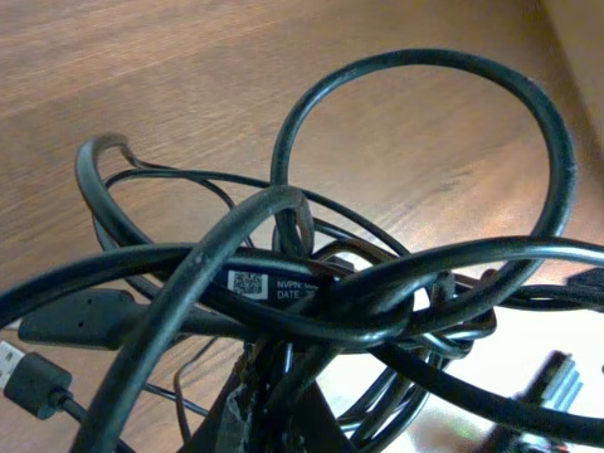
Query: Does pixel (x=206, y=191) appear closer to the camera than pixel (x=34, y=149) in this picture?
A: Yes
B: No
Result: B
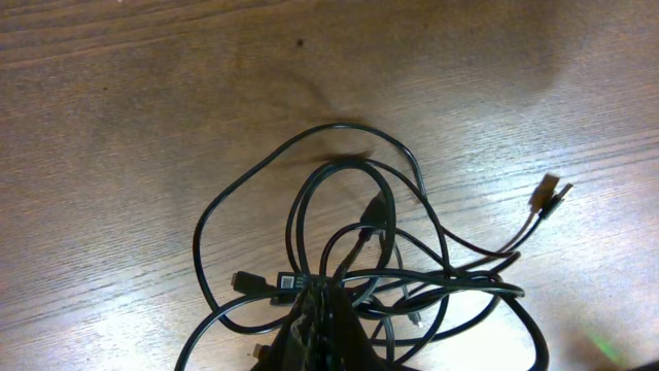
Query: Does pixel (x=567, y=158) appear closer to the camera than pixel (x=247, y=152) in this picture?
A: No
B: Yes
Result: A
